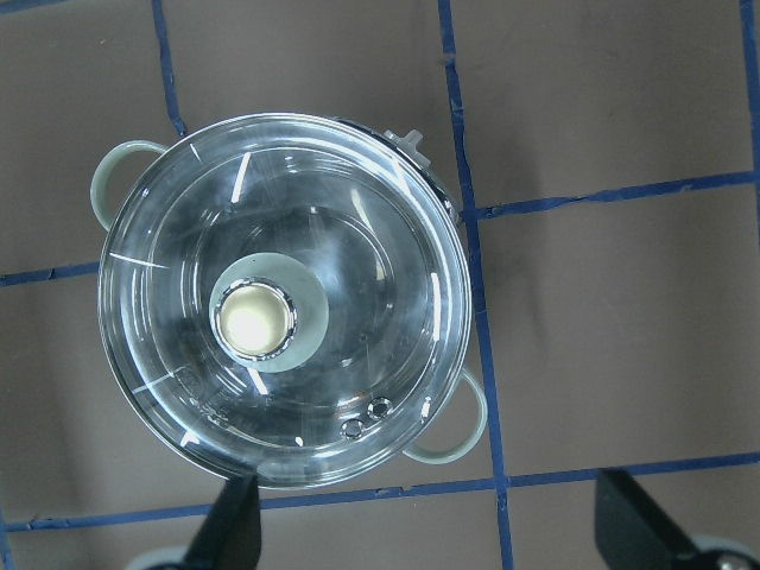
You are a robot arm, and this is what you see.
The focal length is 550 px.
The lid @ (358, 238) lies to the gripper's left.
Only counting the approach direction, the lid @ (358, 238) is forward of the fingertip plane by 8.4 inches.
On the wrist cam picture, the lid @ (358, 238) is away from where the fingers aim, vertically, by 2.8 inches up.
